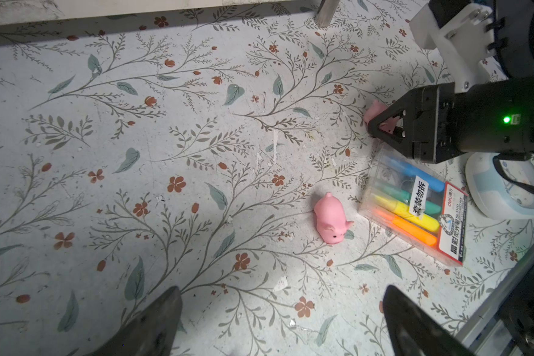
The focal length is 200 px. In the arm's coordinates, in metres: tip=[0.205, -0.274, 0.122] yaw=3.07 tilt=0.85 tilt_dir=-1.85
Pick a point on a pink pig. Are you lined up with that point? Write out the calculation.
Pink pig: at (333, 224)
Spot straight below the gripper: (253, 281)
Gap right in the image ~ 0.075 m
Gap up in the image ~ 0.048 m
Image right, in the arm's axes = (cos(yaw), sin(yaw)) = (cos(3.07), sin(3.07)) = (-0.997, 0.072)
Image up, in the arm's axes = (-sin(yaw), cos(yaw)) = (-0.072, -0.997)
Move = gap right * image right + gap up * image up = 0.075 * (-0.997, 0.072) + 0.048 * (-0.072, -0.997) = (-0.078, -0.042) m
Target = tip + move = (0.205, -0.274) + (-0.078, -0.042) = (0.127, -0.316) m
Distance to move = sqrt((-0.078)**2 + (-0.042)**2) = 0.089 m
Lined up (within 0.02 m)? 0.089 >= 0.02, so no
